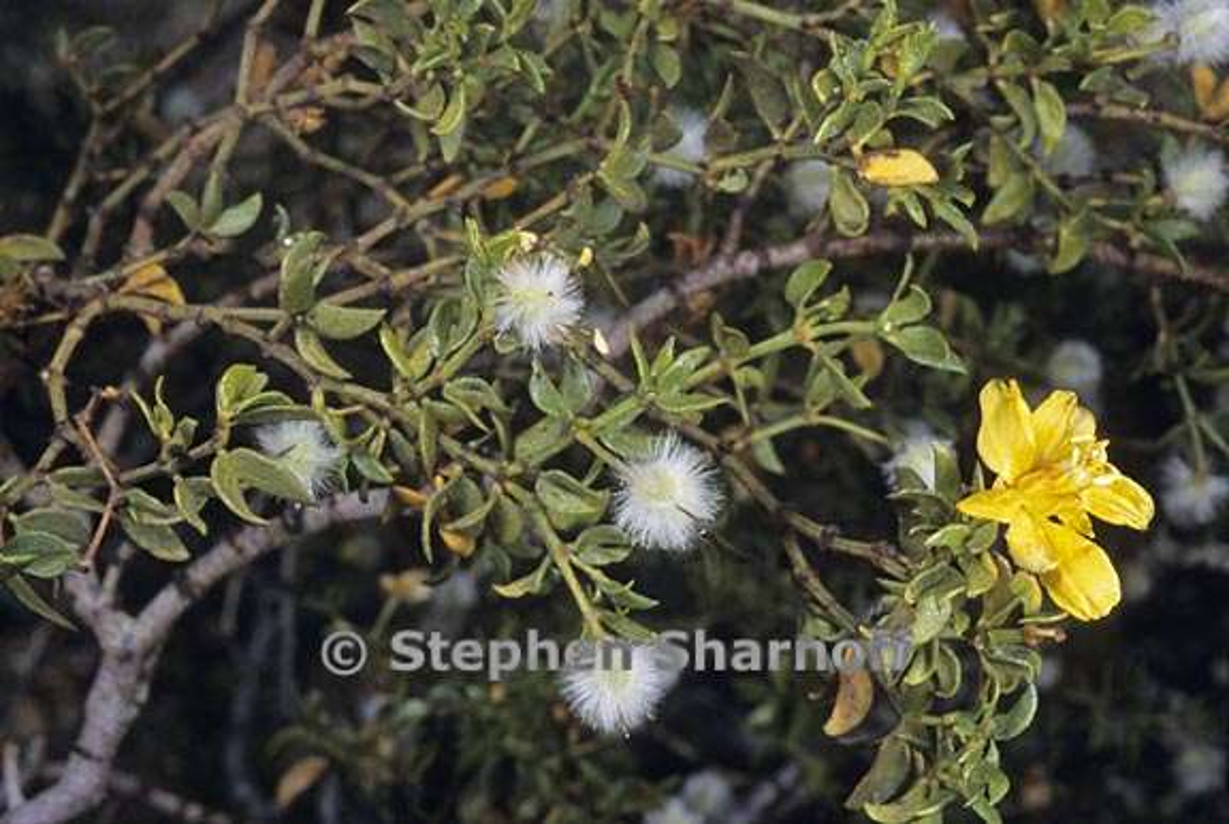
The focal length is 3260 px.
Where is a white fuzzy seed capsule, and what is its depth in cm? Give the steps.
Location: (617, 684)
Opposite edges: (564, 696), (677, 669)
Size in pixels = √((677 - 564)² + (696 - 669)²) = 116 px
True size ≈ 1.2 cm
Distance from the camera = focal length × true size / size in pixels = 3260 × 1.2 / 116 = 33.7 cm
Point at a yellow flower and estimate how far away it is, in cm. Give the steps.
Location: (1055, 494)
Opposite edges: (1008, 383), (1104, 615)
Size in pixels = √((1104 - 1008)² + (615 - 383)²) = 251 px
True size ≈ 2.4 cm
Distance from the camera = focal length × true size / size in pixels = 3260 × 2.4 / 251 = 31.2 cm
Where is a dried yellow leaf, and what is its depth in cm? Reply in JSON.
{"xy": [897, 167], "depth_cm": 32.9}
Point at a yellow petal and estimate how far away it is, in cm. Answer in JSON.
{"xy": [1006, 430], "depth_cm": 31.9}
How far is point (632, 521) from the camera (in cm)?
32.0
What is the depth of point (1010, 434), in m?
0.319
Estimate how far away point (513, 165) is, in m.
0.355
